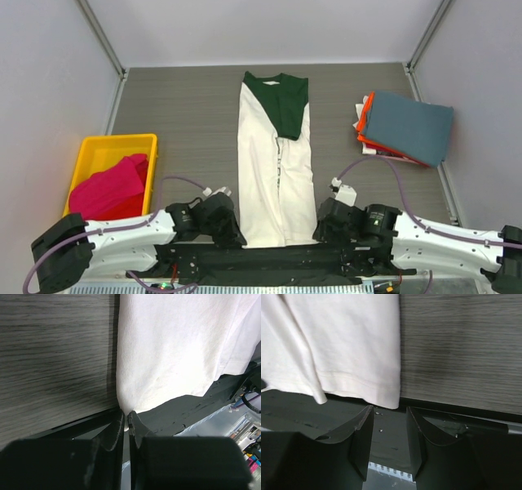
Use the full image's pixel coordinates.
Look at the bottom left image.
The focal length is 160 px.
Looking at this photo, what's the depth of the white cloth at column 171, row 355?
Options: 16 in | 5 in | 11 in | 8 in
5 in
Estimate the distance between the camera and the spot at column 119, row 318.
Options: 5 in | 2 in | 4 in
4 in
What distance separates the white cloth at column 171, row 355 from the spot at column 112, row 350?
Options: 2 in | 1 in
2 in
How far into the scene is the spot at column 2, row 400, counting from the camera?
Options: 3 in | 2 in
3 in
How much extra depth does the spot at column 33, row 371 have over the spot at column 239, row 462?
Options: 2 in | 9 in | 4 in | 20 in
2 in
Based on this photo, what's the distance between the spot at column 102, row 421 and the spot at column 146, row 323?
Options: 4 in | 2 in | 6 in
4 in
